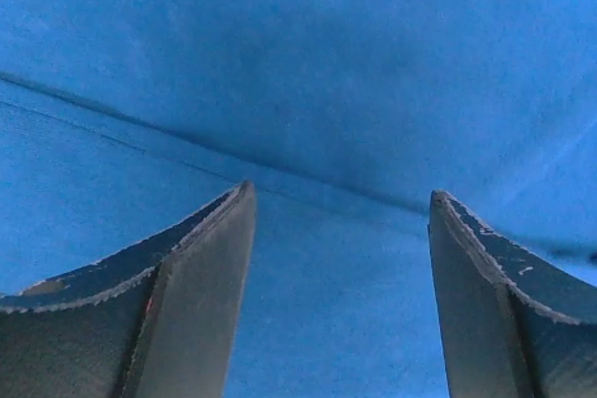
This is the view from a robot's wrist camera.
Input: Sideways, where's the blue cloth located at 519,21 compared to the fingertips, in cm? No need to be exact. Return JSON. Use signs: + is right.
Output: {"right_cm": 7}
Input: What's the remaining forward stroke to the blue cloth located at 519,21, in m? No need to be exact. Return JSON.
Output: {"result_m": 0.10}
